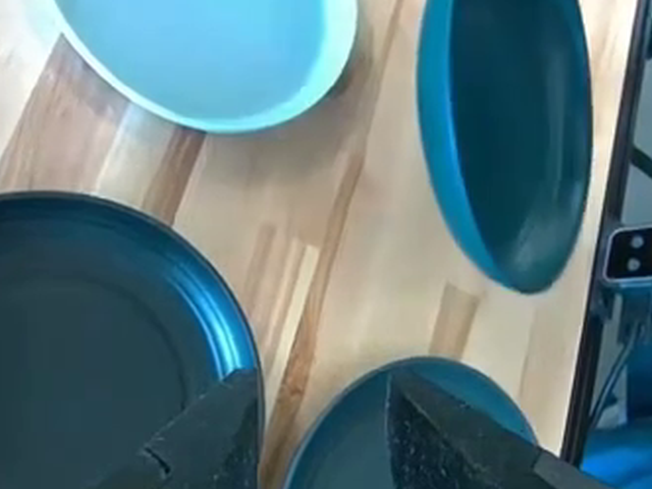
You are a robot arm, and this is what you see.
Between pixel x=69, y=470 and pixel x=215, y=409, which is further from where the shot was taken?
Pixel x=69, y=470
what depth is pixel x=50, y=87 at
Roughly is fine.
310 millimetres
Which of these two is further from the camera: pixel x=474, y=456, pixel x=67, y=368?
Pixel x=67, y=368
